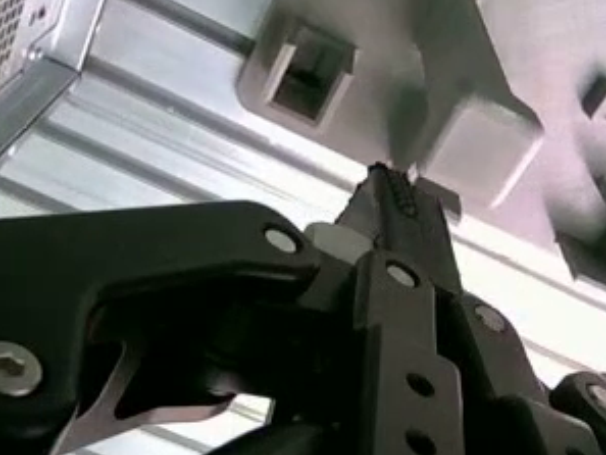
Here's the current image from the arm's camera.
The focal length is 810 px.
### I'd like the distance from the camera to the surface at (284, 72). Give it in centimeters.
34.9

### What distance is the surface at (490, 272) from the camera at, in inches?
16.2

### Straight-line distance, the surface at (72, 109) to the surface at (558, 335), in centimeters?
27.5

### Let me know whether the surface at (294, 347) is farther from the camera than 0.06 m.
yes

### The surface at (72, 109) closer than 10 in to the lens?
no

